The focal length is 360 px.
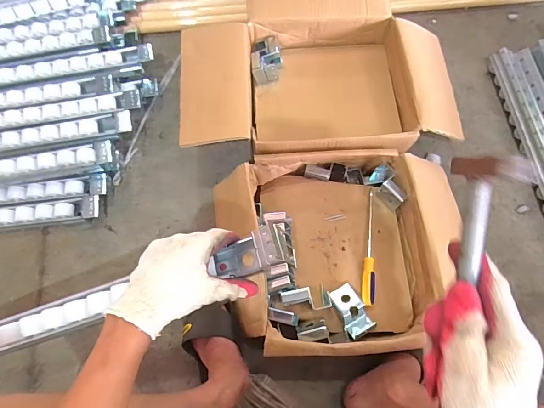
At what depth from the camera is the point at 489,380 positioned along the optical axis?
0.250 m

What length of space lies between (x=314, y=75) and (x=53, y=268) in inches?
26.64

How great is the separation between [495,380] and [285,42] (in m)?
0.761

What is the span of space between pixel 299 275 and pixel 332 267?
0.062m

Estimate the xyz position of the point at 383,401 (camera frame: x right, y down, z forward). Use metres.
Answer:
(0.167, 0.297, 0.548)

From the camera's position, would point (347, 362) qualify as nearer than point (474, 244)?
No

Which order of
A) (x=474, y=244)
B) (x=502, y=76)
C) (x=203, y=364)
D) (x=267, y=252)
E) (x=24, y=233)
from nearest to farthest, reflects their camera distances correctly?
(x=474, y=244), (x=267, y=252), (x=203, y=364), (x=24, y=233), (x=502, y=76)

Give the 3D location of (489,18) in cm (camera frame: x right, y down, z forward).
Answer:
(60.1, -51.4, 100.8)

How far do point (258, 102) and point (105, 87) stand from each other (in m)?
0.317

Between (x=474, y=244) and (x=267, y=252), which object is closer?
(x=474, y=244)

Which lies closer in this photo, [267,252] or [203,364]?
[267,252]

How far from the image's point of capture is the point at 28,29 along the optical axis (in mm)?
813

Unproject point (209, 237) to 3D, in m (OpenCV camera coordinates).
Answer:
(-0.073, 0.039, 0.423)

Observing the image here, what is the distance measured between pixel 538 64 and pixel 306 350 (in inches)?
34.39

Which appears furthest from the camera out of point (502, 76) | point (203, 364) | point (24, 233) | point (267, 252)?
point (502, 76)

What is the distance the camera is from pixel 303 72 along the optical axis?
32.38 inches

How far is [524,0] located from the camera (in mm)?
1007

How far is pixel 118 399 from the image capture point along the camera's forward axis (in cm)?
33.7

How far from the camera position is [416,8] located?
1.002 metres

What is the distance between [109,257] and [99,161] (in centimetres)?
18.4

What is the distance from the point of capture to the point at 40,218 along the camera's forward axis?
0.705m

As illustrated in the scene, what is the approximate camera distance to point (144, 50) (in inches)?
31.53

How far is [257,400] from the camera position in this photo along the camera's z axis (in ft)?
1.512
